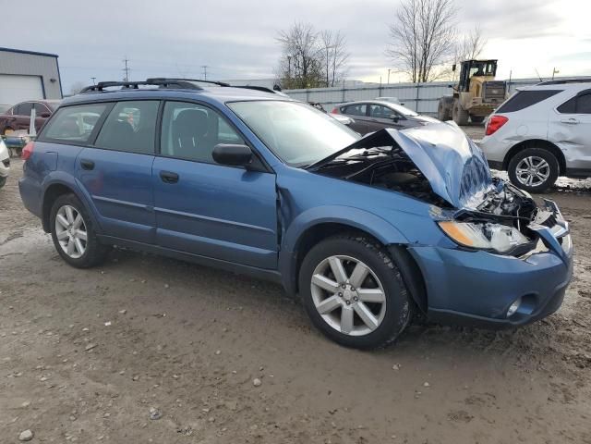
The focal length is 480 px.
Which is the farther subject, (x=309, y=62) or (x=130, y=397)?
(x=309, y=62)

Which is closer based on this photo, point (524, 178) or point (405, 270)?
point (405, 270)

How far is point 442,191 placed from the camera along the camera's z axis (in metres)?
2.90

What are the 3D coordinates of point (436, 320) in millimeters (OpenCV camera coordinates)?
(844, 590, 2879)

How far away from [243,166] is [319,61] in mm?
41885

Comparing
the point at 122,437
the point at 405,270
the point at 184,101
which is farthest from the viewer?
the point at 184,101

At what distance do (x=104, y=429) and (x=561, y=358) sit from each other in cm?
272

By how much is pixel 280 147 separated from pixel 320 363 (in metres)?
1.55

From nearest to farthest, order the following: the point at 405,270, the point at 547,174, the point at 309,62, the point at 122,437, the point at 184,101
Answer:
the point at 122,437, the point at 405,270, the point at 184,101, the point at 547,174, the point at 309,62

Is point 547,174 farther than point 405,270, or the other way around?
point 547,174

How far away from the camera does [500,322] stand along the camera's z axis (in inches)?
107

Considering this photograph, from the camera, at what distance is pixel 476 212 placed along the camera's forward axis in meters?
2.92

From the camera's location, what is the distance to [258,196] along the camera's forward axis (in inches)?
130

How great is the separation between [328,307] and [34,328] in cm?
218

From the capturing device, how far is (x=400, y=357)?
3.06 m

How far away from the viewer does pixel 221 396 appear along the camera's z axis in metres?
2.71

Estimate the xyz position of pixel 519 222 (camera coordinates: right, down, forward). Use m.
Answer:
(1.47, 0.00, 3.16)

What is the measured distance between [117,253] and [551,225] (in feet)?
13.3

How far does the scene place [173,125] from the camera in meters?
3.89

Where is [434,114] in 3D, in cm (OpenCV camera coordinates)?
(888, -687, 3067)

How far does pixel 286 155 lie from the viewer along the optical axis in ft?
11.4

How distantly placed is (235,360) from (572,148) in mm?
6750

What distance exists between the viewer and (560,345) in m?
3.17
